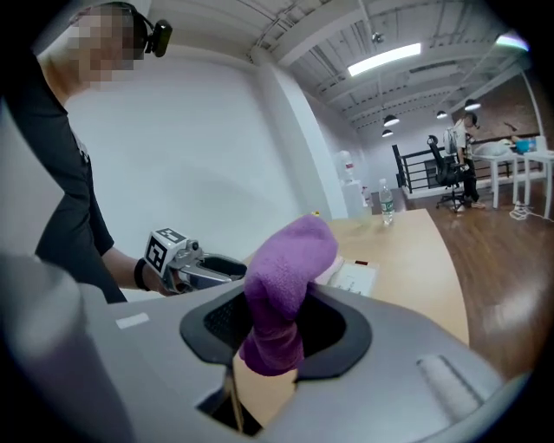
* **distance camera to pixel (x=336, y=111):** 3.26 m
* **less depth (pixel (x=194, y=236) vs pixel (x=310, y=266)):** pixel (x=310, y=266)
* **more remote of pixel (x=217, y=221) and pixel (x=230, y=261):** pixel (x=217, y=221)
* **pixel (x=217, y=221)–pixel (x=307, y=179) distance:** 0.96 m
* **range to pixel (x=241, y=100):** 0.97 m
